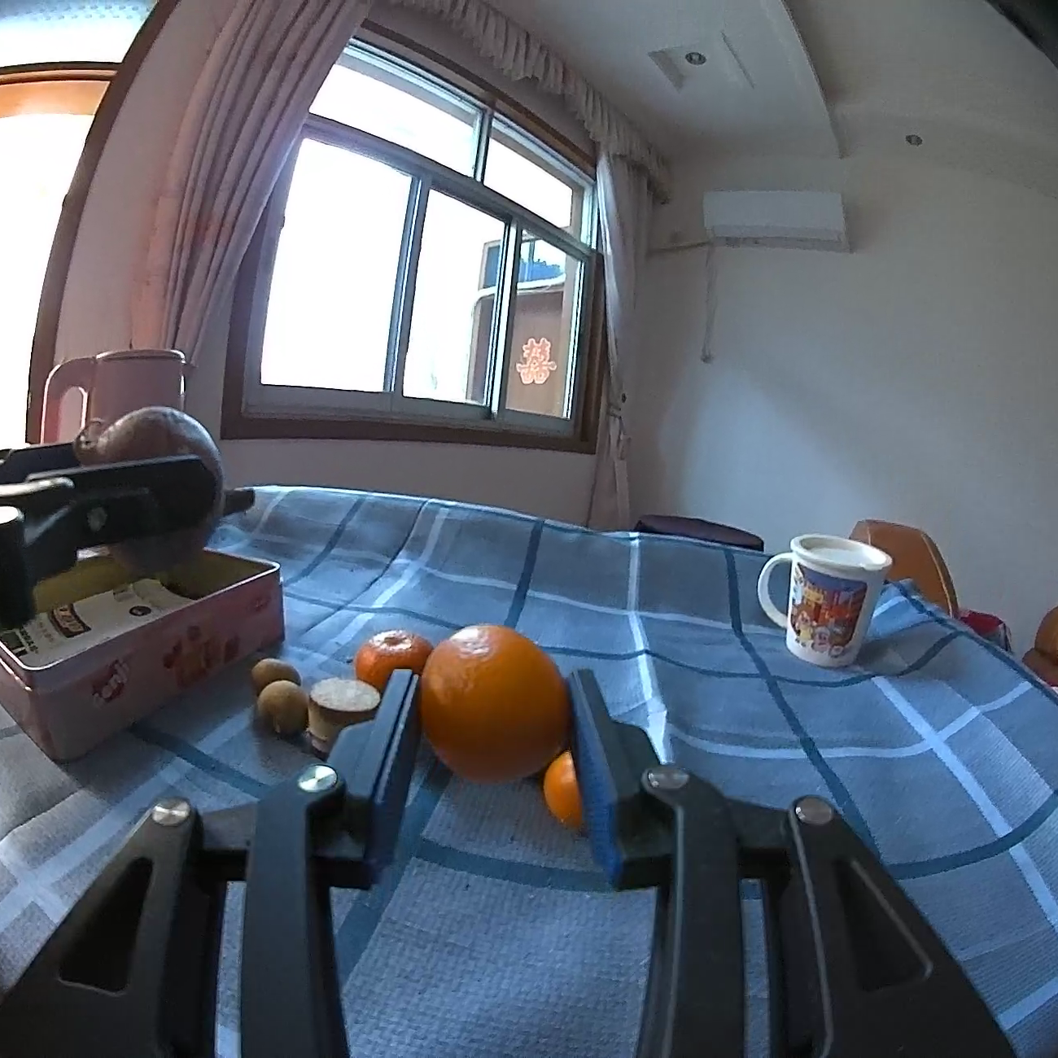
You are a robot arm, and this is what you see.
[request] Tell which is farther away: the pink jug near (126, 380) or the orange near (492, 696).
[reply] The pink jug is farther.
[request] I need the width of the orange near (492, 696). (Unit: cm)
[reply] I'd estimate 3.3 cm.
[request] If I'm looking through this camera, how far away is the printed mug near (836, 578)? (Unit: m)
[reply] Depth: 0.326 m.
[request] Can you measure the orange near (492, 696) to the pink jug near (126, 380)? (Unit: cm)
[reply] Around 54.3 cm, point to point.
